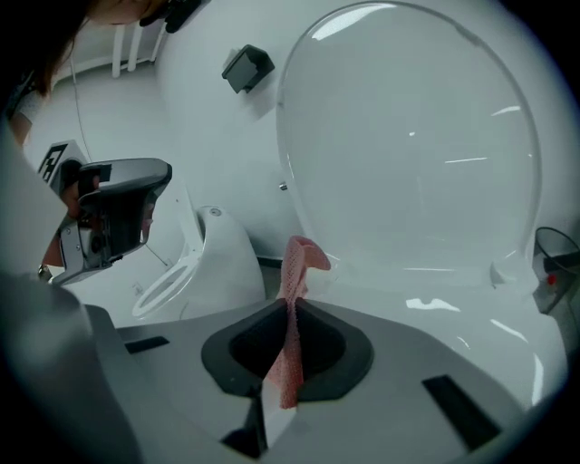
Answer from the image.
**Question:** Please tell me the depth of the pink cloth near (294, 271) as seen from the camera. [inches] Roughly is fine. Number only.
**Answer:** 5

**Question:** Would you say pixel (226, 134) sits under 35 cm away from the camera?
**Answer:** No.

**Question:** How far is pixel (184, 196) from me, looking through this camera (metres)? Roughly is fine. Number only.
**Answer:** 0.50

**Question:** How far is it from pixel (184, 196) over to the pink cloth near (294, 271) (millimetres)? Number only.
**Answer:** 632

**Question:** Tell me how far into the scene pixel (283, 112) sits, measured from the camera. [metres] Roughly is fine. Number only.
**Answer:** 0.18

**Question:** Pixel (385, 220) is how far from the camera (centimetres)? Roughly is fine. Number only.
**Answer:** 17

